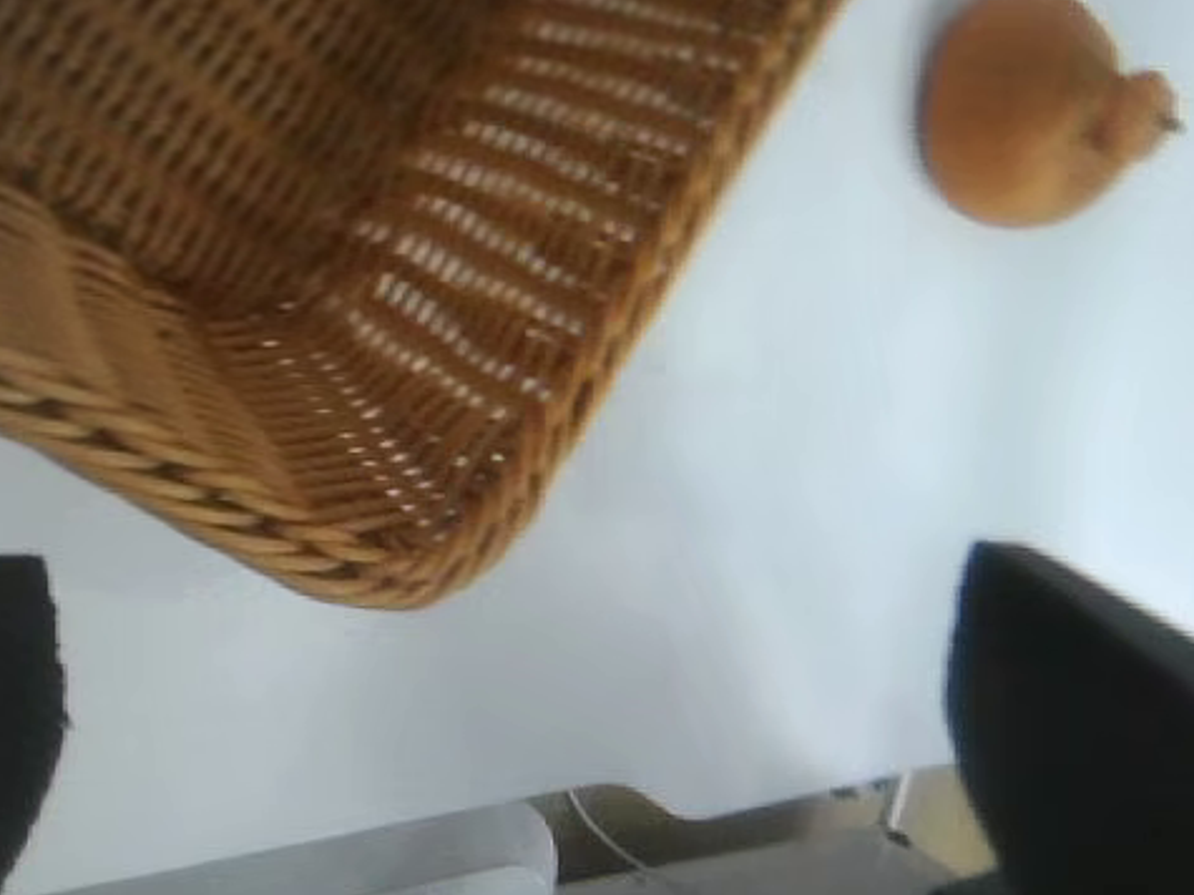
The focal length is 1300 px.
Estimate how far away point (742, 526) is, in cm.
48.1
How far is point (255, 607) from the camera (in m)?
0.350
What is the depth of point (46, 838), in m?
0.335
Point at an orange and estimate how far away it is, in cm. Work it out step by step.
Pixel: (1031, 106)
Opposite edges: (942, 26), (1106, 189)
Span in the image = √((1106 - 942)² + (189 - 26)²) = 231 px
True span ≈ 8.5 cm
Distance from the camera = focal length · true span / span in the image = 1300 · 8.5 / 231 = 47.8 cm
